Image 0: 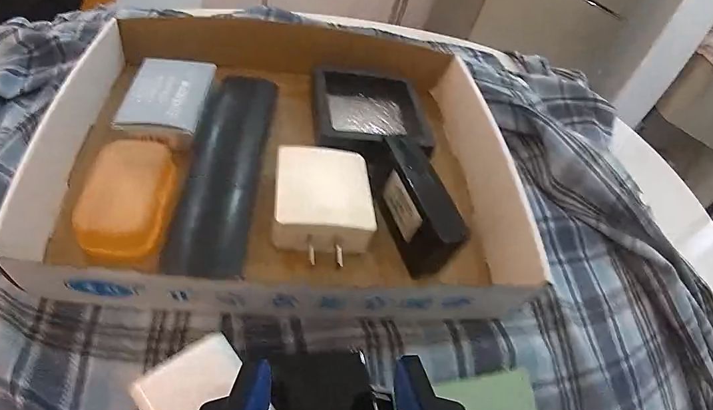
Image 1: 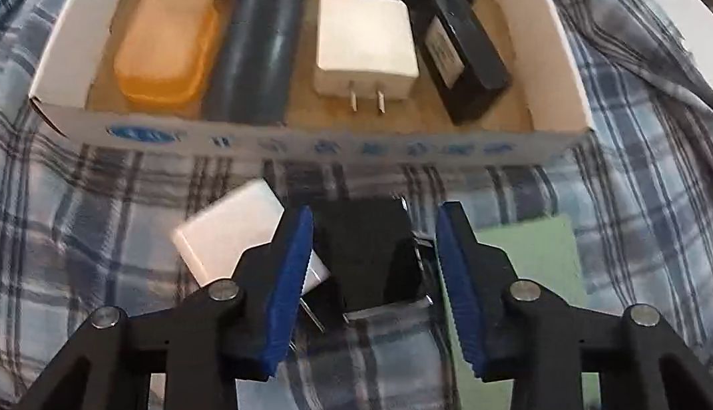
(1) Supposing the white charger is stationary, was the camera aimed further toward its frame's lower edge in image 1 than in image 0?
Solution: yes
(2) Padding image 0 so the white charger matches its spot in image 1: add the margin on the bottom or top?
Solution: bottom
